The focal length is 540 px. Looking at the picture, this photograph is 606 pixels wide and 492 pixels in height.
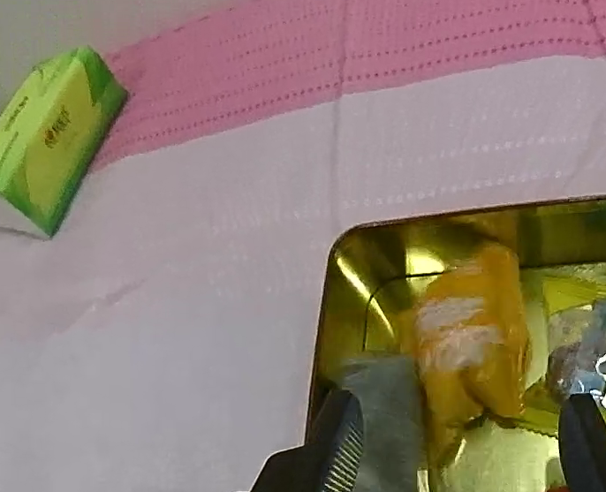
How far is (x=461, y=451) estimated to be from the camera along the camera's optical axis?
0.622 ft

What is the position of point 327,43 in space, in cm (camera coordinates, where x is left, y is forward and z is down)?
(-1.1, 35.5, -13.7)

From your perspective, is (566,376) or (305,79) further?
(305,79)

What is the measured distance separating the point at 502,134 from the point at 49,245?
0.32 meters

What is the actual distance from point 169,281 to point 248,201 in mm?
63

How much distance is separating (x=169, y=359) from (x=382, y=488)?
0.490 feet

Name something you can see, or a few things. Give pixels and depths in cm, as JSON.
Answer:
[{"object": "green tissue pack", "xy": [43, 143], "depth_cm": 36.0}]

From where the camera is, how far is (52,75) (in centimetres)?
37.7

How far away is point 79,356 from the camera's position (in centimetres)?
30.5

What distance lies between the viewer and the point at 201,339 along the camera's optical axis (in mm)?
272

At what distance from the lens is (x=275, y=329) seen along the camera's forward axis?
256 mm

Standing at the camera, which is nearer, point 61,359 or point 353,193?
point 353,193

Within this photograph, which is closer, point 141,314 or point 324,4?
point 141,314

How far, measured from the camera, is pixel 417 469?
0.16 m

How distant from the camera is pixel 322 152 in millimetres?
301

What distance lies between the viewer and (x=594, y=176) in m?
0.23

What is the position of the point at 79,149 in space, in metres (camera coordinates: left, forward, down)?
(0.175, 0.389, -0.072)
